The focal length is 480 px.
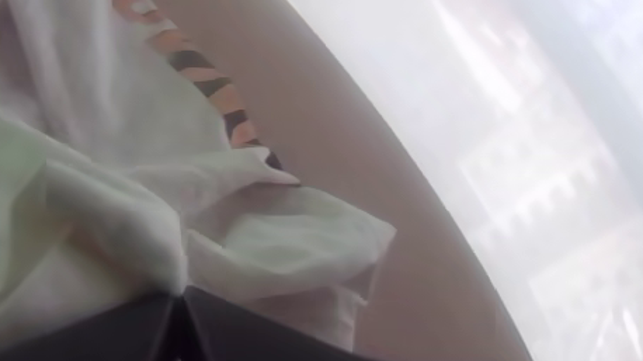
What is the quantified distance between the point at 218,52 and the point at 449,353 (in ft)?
1.07

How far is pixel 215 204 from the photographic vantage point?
0.27m

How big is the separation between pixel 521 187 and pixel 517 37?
0.19 metres

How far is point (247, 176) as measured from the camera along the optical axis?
0.29 m

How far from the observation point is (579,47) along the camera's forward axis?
520mm

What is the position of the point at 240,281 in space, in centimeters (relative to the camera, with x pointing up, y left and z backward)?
(-4.6, 3.6, -21.5)

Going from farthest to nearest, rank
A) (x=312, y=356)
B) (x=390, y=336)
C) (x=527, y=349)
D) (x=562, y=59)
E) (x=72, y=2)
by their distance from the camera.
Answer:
(x=562, y=59)
(x=527, y=349)
(x=390, y=336)
(x=72, y=2)
(x=312, y=356)

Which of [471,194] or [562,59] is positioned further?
[471,194]

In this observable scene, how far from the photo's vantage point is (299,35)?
1.644ft

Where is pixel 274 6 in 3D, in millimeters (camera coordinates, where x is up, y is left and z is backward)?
(191, 45, -509)

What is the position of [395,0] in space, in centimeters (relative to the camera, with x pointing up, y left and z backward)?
(25.4, -11.8, -66.3)

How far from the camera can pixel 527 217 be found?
2.031 ft

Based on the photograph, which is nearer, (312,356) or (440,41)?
(312,356)

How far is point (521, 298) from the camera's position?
2.110ft

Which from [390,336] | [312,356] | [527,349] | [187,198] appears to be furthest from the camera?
[527,349]

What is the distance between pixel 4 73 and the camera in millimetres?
265

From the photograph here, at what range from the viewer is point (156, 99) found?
30.3cm

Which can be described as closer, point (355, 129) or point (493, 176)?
point (355, 129)

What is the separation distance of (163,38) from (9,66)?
0.12m

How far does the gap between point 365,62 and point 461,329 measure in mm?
446

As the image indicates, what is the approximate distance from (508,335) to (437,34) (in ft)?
1.31

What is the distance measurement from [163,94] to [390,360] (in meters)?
0.25

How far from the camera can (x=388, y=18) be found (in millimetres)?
678
